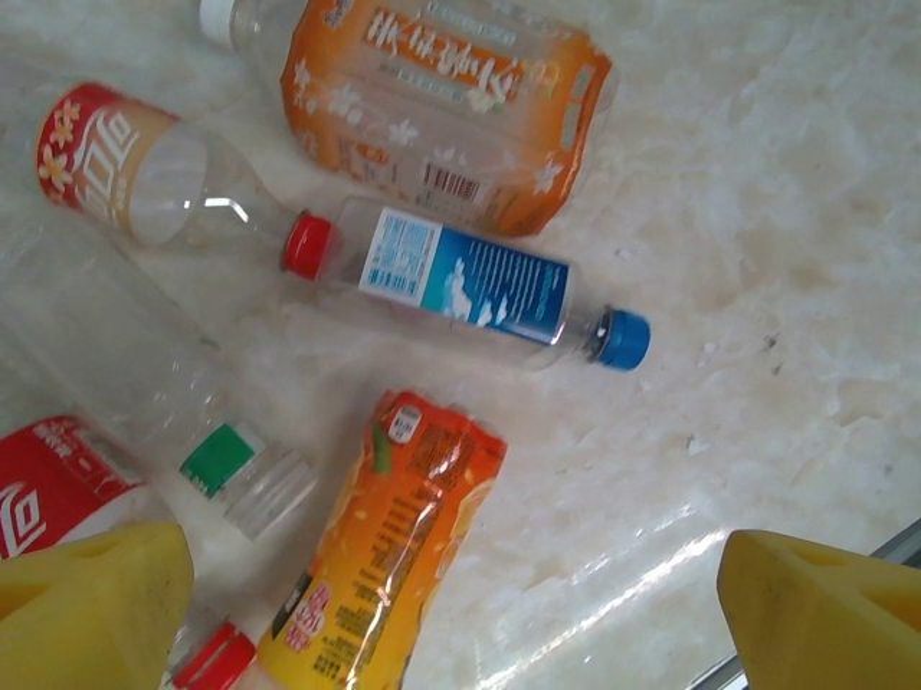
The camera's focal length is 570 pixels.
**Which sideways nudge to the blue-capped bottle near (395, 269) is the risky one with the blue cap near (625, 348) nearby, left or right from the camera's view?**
right

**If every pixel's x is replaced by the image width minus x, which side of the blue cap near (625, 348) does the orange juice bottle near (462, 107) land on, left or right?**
right

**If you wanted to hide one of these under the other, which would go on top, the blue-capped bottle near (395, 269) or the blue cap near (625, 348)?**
the blue-capped bottle

